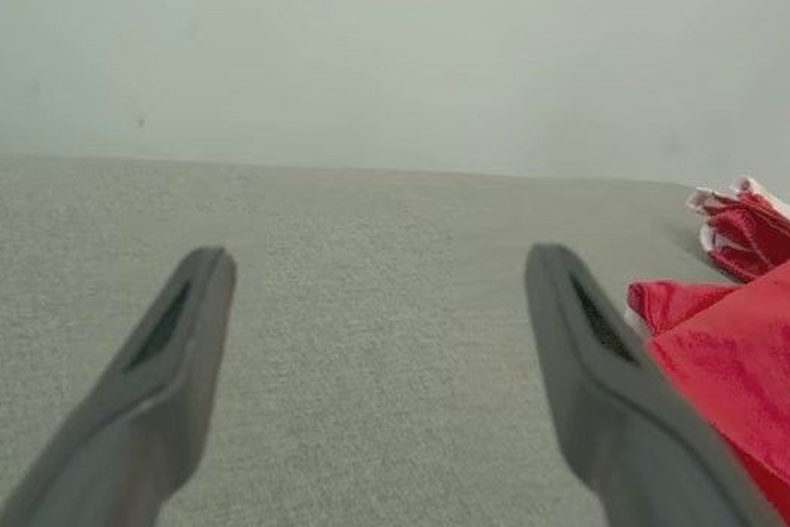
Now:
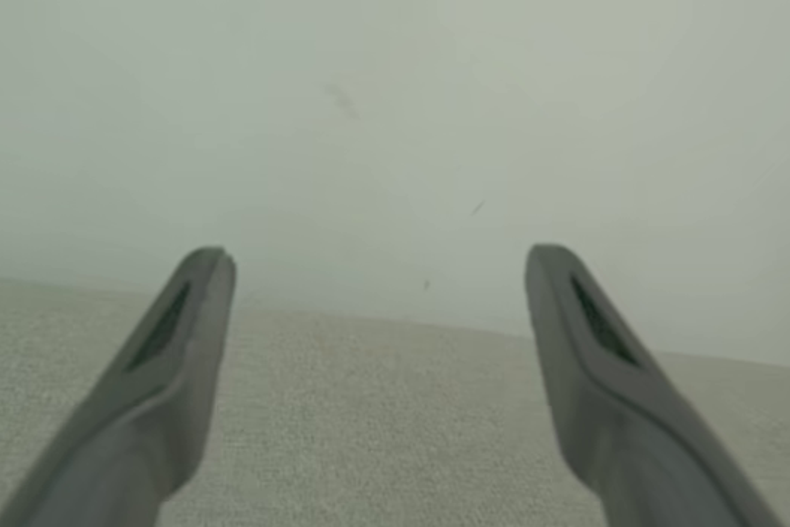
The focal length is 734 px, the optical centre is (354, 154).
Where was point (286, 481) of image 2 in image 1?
out of view
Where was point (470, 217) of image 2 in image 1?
[186, 48]
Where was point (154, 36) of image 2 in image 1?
out of view
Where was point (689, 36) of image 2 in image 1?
out of view
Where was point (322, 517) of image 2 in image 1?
out of view
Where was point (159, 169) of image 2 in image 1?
out of view
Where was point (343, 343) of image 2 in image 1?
out of view
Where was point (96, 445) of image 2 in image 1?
on the gripper
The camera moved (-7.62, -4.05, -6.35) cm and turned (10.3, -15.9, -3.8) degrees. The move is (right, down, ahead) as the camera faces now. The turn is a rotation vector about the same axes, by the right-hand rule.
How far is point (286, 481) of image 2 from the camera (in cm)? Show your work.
Same point in image 1: out of view, so can't triangulate
Depth: about 29.0 cm
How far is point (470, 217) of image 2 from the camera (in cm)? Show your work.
Same point in image 1: (186, 48)
Lens distortion: small
Without the rotation = (186, 48) rotated by (-10.3, 15.9, 3.8) degrees = (396, 178)
Parallax in x = 396 - 470 = -74 px
Pixels from centre = 396 - 354 = 42 px
Depth = (focal length * move right - pixels from centre * move ahead) / parallax = (734 * (-7.62) - 42 * (-6.35)) / (-74) = (-5593.08 - (-266.7)) / (-74) = -5326.38 / (-74) = 72.0 cm
